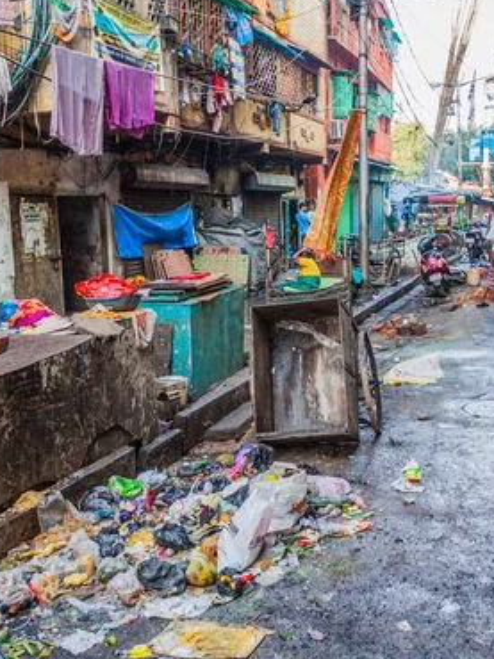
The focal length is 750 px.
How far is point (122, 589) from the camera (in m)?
3.97
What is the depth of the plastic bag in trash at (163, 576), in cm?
400.0
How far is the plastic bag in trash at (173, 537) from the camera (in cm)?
440.2
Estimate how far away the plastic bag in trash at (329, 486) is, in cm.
524.2
